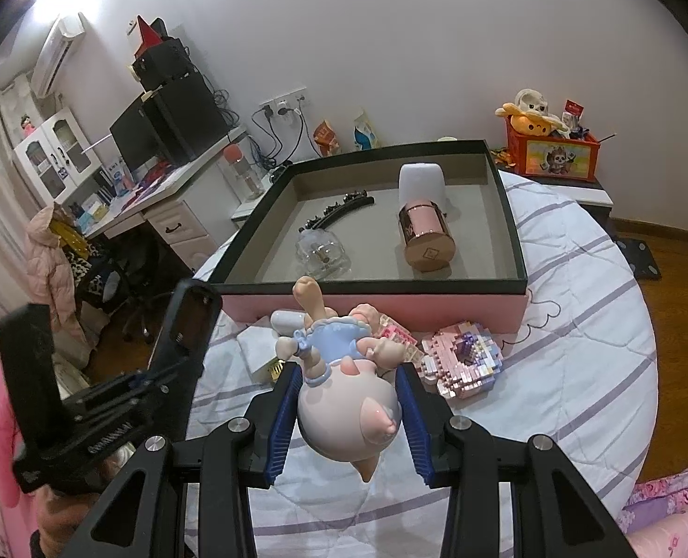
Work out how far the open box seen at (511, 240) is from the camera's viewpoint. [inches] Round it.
8 in.
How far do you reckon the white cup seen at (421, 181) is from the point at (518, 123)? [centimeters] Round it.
72 cm.
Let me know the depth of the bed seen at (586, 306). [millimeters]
177 mm.
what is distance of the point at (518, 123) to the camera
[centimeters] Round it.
68 cm.
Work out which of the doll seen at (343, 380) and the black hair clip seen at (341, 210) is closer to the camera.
The doll.
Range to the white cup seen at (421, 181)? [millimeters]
295 mm.
